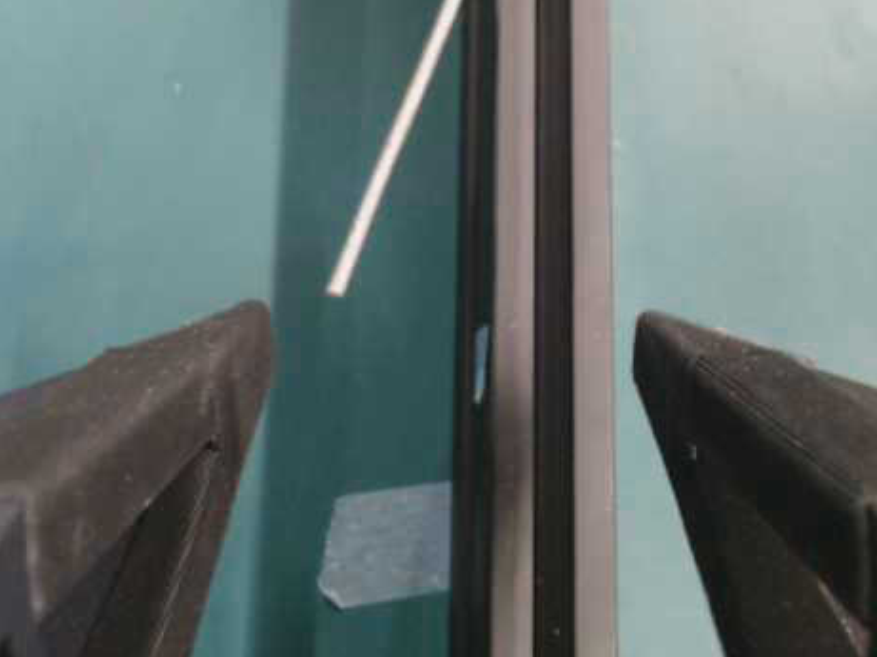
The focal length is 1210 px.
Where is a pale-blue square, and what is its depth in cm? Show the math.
Pixel: (387, 543)
Opposite edges: (377, 489), (392, 601)
Span in pixels = sqrt((392 - 377)^2 + (601 - 489)^2) = 113 px
True span ≈ 1.8 cm
Depth = focal length * true span / span in pixels = 1210 * 1.8 / 113 = 19.3 cm
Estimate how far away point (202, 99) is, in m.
0.213
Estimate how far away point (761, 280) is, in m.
0.236
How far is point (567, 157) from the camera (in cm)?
18.8
